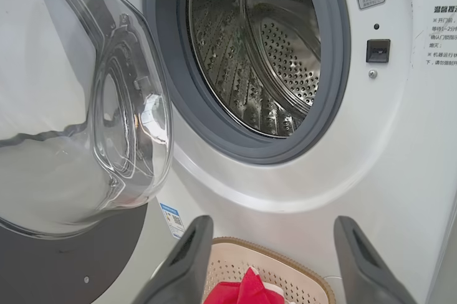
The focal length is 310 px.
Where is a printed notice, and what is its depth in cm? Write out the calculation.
Pixel: (451, 28)
Endpoints: (445, 67), (453, 5)
Size in the image = √((453 − 445)² + (67 − 5)²) = 63 px
True size ≈ 5.0 cm
Depth = focal length × true size ÷ size in the image = 310 × 5.0 ÷ 63 = 24.6 cm
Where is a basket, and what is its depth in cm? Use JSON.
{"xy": [237, 254], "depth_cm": 60.2}
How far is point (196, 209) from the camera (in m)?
0.653
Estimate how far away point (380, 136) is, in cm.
35.3
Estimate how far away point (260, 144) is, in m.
0.503
